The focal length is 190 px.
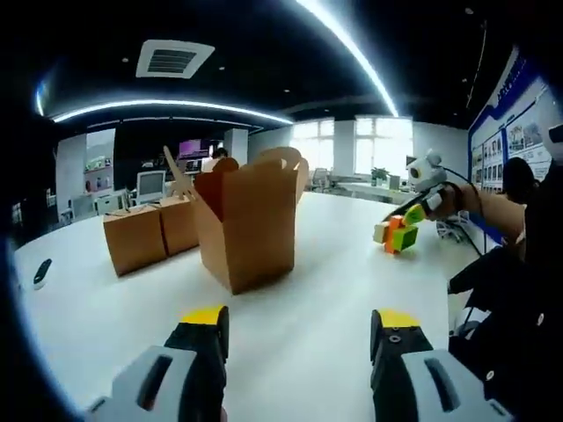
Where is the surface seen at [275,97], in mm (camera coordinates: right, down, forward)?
(-456, -2915, 3489)

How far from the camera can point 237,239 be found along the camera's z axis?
0.171 m

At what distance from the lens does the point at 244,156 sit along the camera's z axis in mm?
5941

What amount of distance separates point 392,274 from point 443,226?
29.6cm

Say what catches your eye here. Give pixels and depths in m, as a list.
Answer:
- toy (396, 235): 0.267 m
- open brown paper box (242, 229): 0.172 m
- white table (334, 290): 0.201 m

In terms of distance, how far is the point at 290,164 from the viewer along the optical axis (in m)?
0.199

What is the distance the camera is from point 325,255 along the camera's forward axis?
291 mm

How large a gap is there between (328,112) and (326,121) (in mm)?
358

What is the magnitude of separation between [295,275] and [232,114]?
18.416ft

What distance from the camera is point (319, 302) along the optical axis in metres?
0.180

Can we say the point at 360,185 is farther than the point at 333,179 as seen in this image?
No

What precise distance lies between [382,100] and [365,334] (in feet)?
14.952

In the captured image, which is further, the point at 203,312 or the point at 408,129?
the point at 408,129

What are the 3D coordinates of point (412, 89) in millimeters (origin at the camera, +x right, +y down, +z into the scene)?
(2147, -2510, 2220)

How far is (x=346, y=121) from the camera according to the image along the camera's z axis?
171.05 inches

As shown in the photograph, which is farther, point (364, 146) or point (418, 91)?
point (364, 146)

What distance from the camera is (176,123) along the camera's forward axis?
12.975 feet

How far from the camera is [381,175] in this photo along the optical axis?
9.321ft
